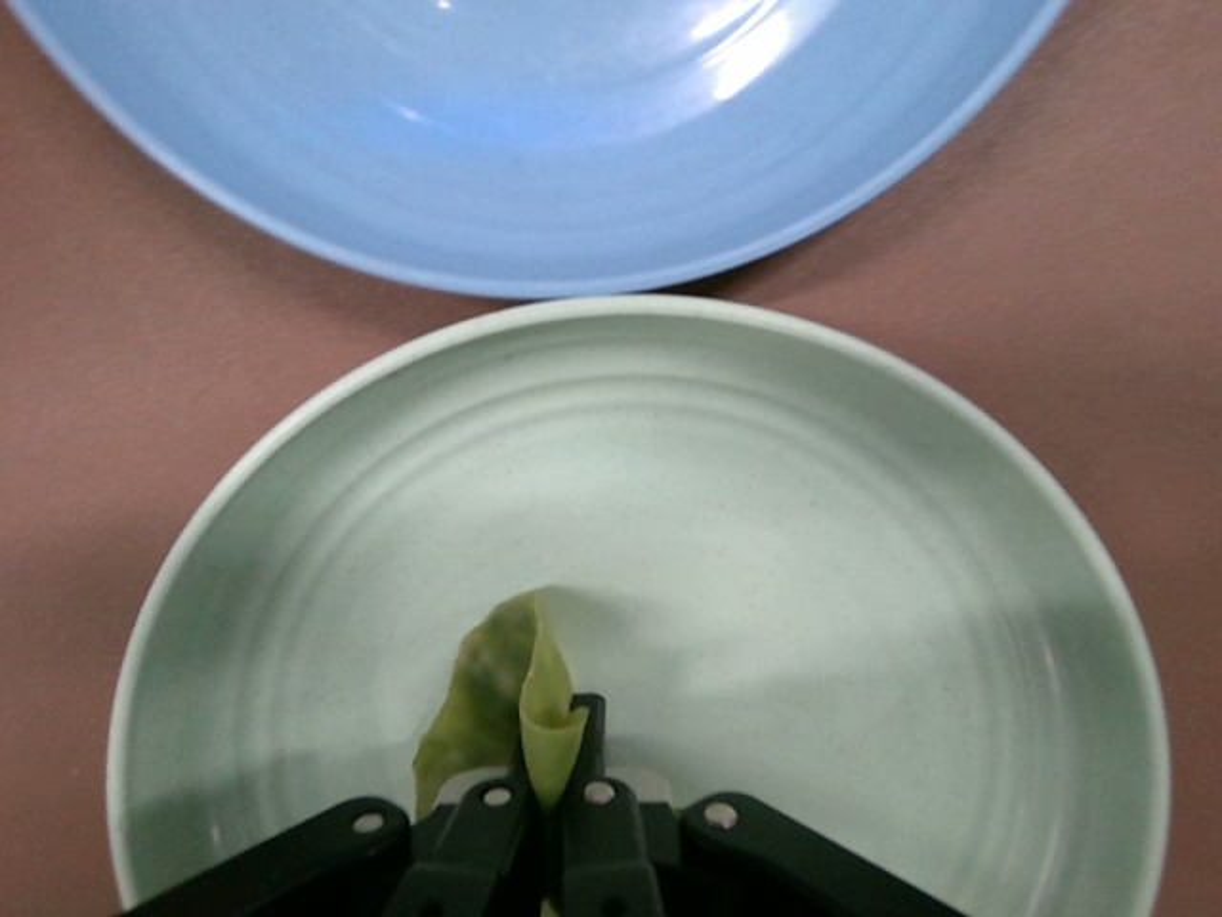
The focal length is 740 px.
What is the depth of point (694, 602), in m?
0.15
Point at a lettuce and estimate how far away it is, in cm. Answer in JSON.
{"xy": [501, 698], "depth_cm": 14.3}
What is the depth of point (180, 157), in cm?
12.2
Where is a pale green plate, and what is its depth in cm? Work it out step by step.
Position in the image: (860, 575)
Edges: (148, 598), (1135, 611)
Apparent span = √((1135 - 148)² + (611 - 598)²) = 987 px
Real span ≈ 17.7 cm
Depth = focal length × real span / apparent span = 740 × 17.7 / 987 = 13.3 cm
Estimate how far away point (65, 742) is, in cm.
16.7
